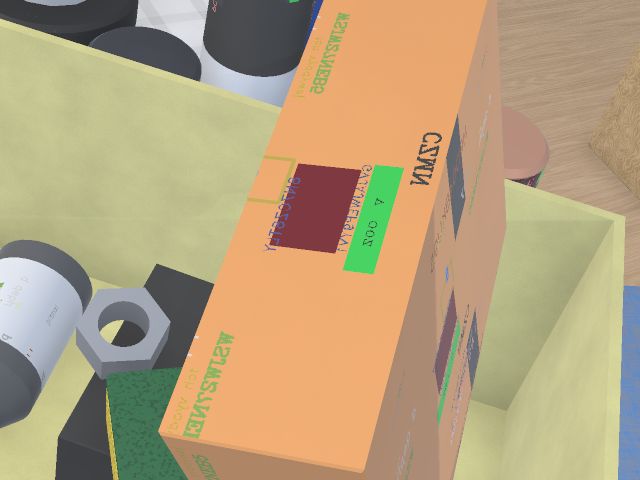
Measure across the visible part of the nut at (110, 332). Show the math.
Real size ≈ 4.3 cm
Endpoints: (76, 334), (168, 331)
Apparent size = √((168 − 76)² + (334 − 331)²) = 92 px
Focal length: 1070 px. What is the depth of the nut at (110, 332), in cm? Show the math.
Distance from the camera = focal length × real size / apparent size = 1070 × 4.3 / 92 = 50.0 cm
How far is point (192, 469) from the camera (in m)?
0.321
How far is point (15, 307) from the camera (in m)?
0.564
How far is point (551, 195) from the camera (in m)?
0.550
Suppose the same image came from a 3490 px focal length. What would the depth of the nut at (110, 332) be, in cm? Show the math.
Distance from the camera = focal length × real size / apparent size = 3490 × 4.3 / 92 = 163.1 cm
